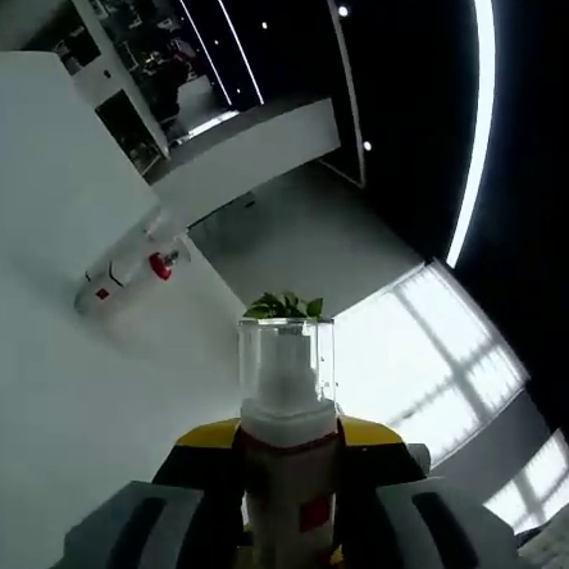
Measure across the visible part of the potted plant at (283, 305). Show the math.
Physical span ≈ 30.8 cm
Edges: (252, 304), (322, 307)
Apparent span = √((322 − 252)² + (307 − 304)²) = 70 px
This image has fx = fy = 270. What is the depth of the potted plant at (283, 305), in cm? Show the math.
Distance from the camera = focal length × physical span ÷ apparent span = 270 × 30.8 ÷ 70 = 118.8 cm
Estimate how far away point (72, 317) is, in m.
0.270
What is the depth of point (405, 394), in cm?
215.5
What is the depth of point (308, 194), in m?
3.545
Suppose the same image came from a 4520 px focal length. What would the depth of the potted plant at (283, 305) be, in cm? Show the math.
Distance from the camera = focal length × physical span ÷ apparent span = 4520 × 30.8 ÷ 70 = 1988.8 cm
